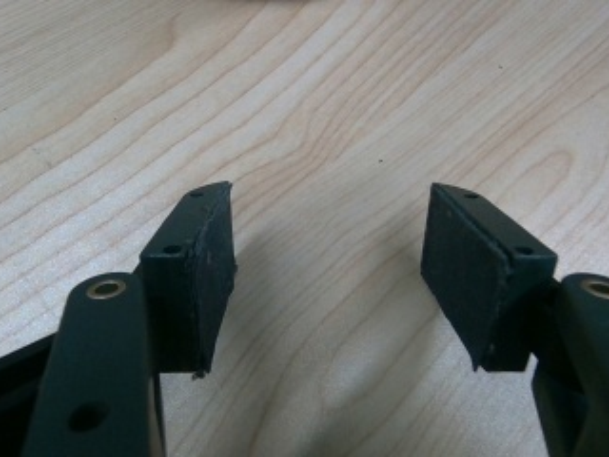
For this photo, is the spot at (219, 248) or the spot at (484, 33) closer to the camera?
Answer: the spot at (219, 248)
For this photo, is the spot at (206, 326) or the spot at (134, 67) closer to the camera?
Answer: the spot at (206, 326)
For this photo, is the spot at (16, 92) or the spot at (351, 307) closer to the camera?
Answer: the spot at (351, 307)
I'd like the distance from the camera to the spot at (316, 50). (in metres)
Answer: approximately 0.144 m
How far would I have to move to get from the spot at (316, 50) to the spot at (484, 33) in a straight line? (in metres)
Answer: approximately 0.062 m
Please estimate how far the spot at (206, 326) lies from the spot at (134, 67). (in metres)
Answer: approximately 0.103 m
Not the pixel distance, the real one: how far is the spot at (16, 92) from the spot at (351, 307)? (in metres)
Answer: approximately 0.128 m
